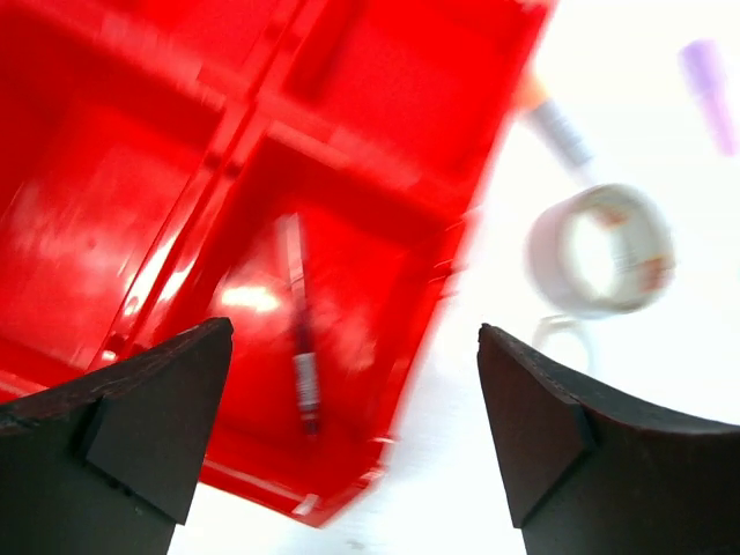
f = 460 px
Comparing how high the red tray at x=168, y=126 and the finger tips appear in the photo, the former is higher.
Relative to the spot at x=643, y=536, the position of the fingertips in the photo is higher.
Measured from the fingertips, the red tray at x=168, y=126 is 18 cm away.
